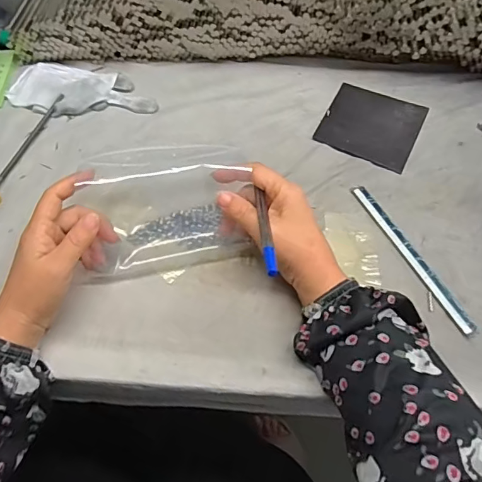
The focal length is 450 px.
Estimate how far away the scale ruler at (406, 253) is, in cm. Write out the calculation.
Edges: (355, 186), (473, 334)
Actual span: about 17.3 cm
Span in pixels = sqrt((473 - 355)^2 + (334 - 186)^2) = 189 px
Depth = focal length * actual span / span in pixels = 450 * 17.3 / 189 = 41.2 cm
